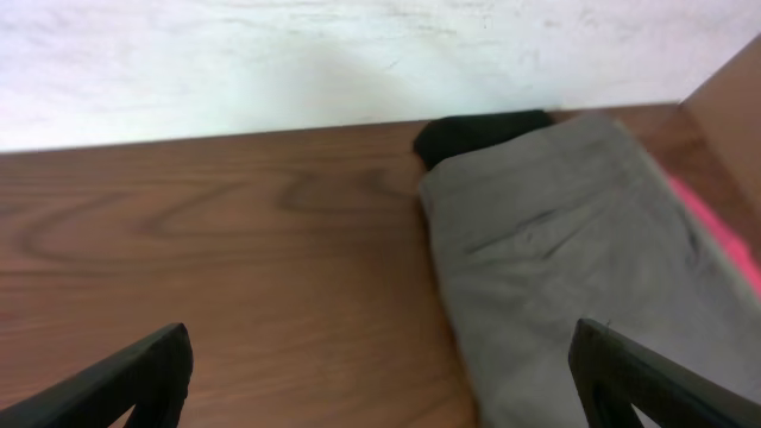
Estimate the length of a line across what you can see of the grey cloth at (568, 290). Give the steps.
True size ≈ 25.6 cm
Opposite edges: (453, 326), (716, 244)
Size in the image = √((716 - 453)² + (326 - 244)²) = 275 px
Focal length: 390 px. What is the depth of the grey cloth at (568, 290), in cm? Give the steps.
Depth = focal length · true size / size in the image = 390 · 25.6 / 275 = 36.3 cm
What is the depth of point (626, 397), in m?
0.071
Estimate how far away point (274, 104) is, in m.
0.394
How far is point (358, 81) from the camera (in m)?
0.385
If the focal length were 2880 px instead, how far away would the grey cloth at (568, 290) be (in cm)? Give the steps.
Depth = focal length · true size / size in the image = 2880 · 25.6 / 275 = 268.1 cm
